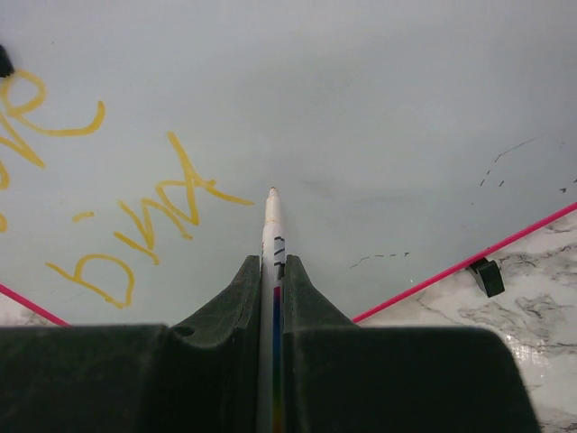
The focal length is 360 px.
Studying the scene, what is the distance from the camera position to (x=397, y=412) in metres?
0.030

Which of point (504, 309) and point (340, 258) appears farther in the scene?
point (504, 309)

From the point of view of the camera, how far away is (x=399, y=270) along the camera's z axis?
25.6 centimetres

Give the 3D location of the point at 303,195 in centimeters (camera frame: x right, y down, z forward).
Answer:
(0.7, -1.4, 21.4)

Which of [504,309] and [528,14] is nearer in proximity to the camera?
[528,14]

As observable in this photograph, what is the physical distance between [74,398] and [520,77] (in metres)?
0.233

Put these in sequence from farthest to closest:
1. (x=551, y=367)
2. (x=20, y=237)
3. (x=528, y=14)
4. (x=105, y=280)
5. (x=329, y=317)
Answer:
(x=551, y=367)
(x=105, y=280)
(x=20, y=237)
(x=528, y=14)
(x=329, y=317)

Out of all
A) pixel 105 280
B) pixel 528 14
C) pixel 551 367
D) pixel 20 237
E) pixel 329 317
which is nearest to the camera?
pixel 329 317

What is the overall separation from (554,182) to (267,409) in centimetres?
23.7

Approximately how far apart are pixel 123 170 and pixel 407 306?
0.235 meters

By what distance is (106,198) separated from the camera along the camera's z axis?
20.3 centimetres

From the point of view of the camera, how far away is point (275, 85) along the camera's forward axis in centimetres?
17.7

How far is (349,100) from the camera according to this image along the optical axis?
0.608 ft

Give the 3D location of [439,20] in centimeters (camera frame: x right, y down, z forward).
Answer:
(7.2, -9.6, 17.0)

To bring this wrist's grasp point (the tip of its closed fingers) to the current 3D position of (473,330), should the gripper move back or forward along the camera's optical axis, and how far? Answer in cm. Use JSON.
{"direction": "back", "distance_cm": 11.4}

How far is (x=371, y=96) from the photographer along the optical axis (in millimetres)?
185

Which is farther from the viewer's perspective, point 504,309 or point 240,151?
point 504,309

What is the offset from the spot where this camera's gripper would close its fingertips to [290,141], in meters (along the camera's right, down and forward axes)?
(0.006, -0.062, 0.045)

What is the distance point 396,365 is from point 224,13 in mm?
169

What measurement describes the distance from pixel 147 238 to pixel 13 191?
0.246 ft

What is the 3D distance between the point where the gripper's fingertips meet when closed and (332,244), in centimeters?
9.4

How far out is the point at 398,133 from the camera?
19.9 centimetres

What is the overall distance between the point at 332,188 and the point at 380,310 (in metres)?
0.120

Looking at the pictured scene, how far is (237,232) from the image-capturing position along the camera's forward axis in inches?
8.84

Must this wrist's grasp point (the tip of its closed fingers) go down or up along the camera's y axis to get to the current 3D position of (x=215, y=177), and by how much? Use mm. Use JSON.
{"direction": "up", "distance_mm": 43}

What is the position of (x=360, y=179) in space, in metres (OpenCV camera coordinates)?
(0.041, -0.024, 0.212)

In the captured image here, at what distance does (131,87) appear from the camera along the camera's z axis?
171 millimetres
